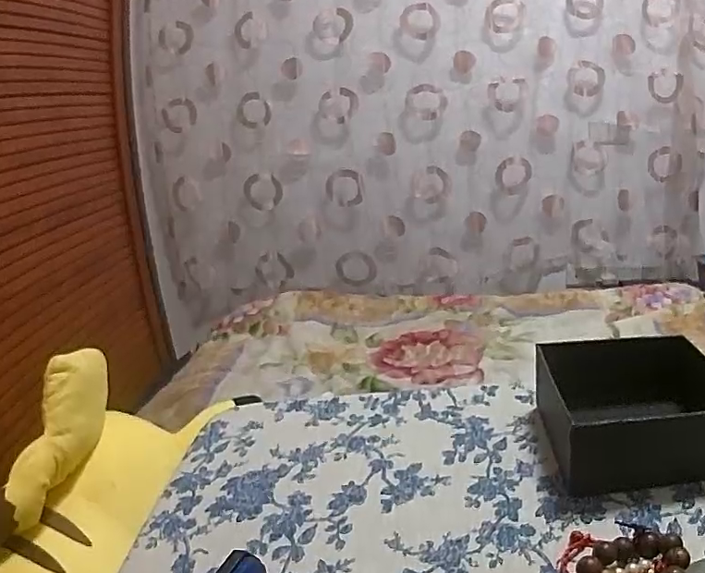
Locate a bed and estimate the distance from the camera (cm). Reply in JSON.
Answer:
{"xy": [461, 327], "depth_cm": 138.6}

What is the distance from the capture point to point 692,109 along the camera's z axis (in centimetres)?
193.3

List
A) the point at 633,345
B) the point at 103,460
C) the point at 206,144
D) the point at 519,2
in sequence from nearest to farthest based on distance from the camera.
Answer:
the point at 633,345 → the point at 103,460 → the point at 519,2 → the point at 206,144

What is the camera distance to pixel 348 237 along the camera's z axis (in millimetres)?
2267

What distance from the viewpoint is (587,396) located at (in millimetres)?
430

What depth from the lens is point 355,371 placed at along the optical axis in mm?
1225

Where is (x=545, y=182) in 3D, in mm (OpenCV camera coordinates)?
(735, -426, 2127)

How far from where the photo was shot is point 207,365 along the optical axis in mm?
1288

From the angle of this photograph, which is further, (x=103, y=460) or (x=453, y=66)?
(x=453, y=66)

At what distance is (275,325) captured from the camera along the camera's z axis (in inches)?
56.41

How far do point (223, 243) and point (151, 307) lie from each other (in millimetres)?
967

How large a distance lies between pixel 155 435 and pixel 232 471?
0.992 ft

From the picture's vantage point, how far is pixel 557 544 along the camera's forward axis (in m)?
0.290

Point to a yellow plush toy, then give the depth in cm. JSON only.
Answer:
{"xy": [54, 530], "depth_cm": 50.9}

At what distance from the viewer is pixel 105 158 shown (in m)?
1.188

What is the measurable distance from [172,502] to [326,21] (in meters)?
2.039

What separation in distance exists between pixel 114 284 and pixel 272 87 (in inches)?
47.90

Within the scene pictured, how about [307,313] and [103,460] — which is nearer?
[103,460]

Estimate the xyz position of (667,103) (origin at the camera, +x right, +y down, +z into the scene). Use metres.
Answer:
(1.187, -0.791, 1.944)
